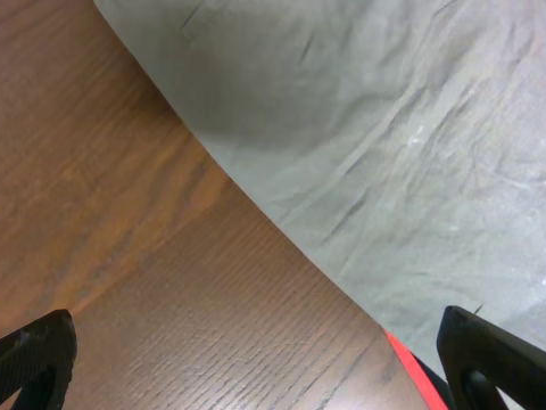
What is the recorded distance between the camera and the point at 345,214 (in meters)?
0.244

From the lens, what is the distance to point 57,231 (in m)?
0.255

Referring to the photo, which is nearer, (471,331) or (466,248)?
(471,331)

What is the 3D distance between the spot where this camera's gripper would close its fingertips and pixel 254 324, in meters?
0.176

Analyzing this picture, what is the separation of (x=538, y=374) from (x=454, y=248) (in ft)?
0.659

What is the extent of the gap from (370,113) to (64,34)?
0.232 metres

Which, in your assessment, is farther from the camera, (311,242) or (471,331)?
(311,242)

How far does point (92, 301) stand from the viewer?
25.4 centimetres

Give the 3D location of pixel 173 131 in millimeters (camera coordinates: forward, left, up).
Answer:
(269, 74, 54)

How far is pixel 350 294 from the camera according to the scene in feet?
0.799

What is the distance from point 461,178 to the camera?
0.254 meters

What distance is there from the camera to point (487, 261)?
0.836 ft

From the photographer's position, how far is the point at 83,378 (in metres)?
0.249

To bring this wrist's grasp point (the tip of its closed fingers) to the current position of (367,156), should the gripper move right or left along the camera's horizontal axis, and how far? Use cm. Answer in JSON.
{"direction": "right", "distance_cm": 6.7}

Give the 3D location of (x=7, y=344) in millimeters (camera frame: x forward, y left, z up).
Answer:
(74, 56, -29)

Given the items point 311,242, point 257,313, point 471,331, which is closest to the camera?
point 471,331

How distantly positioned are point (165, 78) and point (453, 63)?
0.196m

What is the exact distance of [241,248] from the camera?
26.6cm

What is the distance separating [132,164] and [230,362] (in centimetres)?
15.8

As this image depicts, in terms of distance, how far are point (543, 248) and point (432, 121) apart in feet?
0.385

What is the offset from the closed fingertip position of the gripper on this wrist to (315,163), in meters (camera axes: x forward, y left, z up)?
(0.149, -0.033, 0.062)

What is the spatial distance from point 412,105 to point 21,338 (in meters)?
0.246

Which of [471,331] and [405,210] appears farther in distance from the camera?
[405,210]

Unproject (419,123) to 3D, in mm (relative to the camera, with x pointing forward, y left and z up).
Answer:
(250, -97, 54)

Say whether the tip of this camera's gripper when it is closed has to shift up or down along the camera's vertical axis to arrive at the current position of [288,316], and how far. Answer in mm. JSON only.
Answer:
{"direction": "down", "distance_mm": 45}

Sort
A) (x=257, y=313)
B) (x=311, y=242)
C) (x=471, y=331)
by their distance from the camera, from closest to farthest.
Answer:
(x=471, y=331) → (x=311, y=242) → (x=257, y=313)

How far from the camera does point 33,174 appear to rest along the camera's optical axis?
25.7 cm
